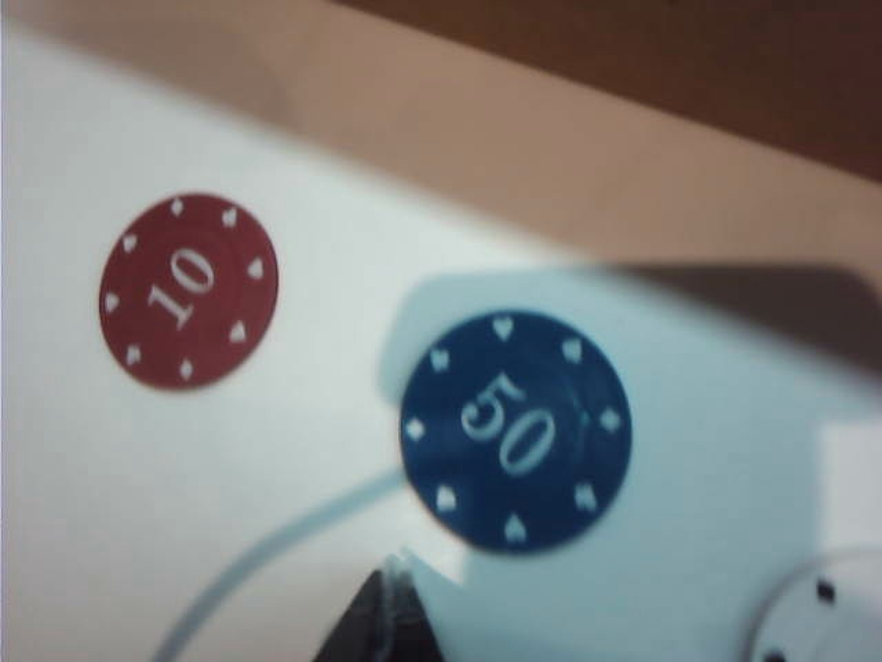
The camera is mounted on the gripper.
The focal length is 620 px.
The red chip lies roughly 7 centimetres from the fingertips.
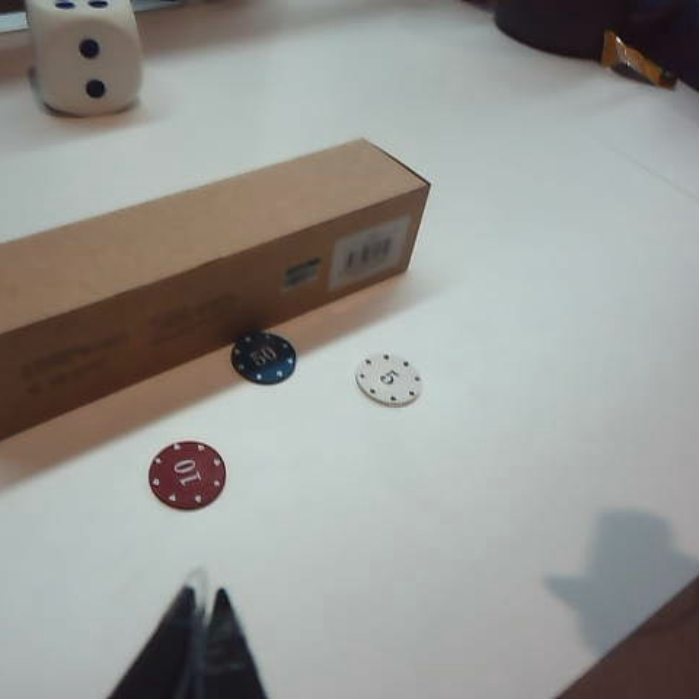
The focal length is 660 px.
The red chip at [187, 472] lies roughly 24 centimetres from the fingertips.
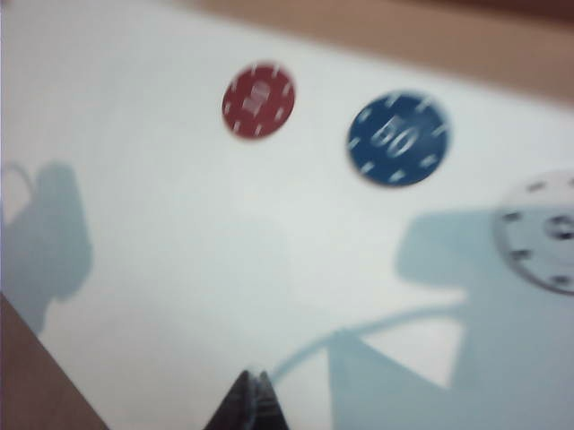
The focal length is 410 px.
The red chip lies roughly 13 centimetres from the fingertips.
